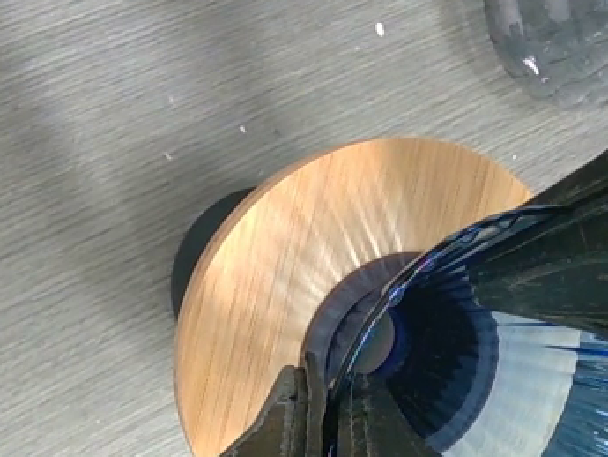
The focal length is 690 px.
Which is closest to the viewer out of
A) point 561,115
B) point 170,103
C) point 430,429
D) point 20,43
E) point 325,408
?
point 325,408

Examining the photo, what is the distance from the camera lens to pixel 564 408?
0.18 metres

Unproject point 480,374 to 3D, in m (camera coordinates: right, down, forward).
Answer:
(0.050, 0.041, 0.189)

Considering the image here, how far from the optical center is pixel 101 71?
0.29 m

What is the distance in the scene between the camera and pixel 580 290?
0.14 meters

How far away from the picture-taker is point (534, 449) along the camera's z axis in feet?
0.59

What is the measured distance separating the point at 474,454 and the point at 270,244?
0.08 meters

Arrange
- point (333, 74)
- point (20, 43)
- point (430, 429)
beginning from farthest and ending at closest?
point (333, 74), point (20, 43), point (430, 429)

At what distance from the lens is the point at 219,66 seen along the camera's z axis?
0.30 metres

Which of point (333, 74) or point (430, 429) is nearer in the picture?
point (430, 429)

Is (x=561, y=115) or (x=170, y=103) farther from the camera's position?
(x=561, y=115)

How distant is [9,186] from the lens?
0.28m

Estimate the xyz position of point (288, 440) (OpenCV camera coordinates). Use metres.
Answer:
(-0.002, 0.030, 0.096)

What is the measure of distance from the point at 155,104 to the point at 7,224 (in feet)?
0.25

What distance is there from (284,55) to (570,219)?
20.4 cm

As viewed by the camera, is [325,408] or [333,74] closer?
[325,408]

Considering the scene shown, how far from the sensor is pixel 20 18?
277mm

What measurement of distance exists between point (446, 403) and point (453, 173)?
0.07 metres

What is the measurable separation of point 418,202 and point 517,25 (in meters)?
0.18

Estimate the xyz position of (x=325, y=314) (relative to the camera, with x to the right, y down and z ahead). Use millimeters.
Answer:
(5, 22, 172)

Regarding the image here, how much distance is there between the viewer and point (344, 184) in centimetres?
17.1

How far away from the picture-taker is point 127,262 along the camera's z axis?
0.30 meters

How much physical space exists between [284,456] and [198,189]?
8.83 inches
